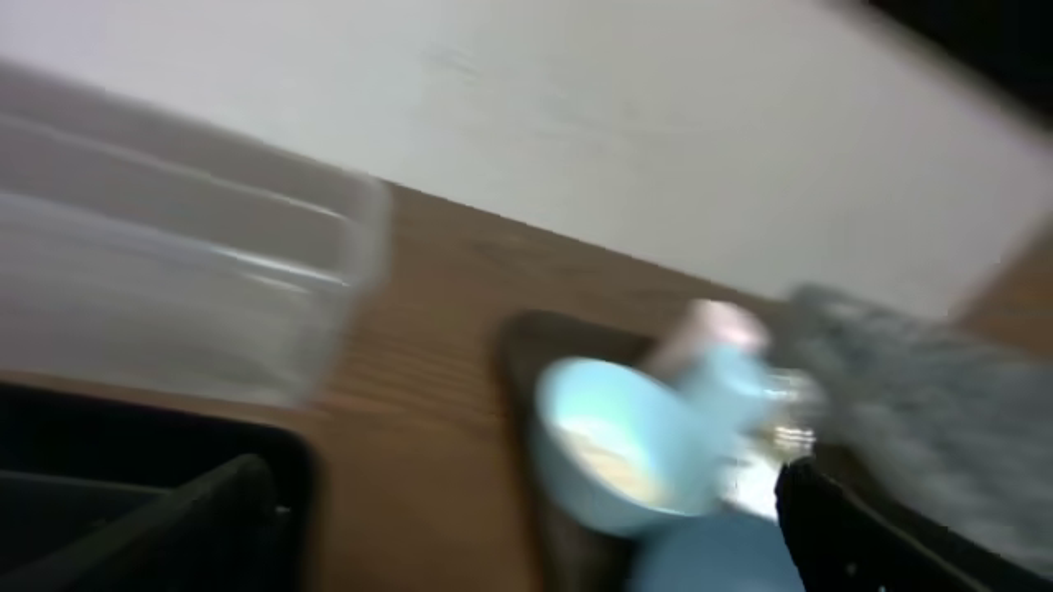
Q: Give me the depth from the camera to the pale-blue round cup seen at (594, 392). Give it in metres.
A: Roughly 0.381 m from the viewpoint.
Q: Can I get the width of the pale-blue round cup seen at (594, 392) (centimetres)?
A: Something like 12.1 cm.
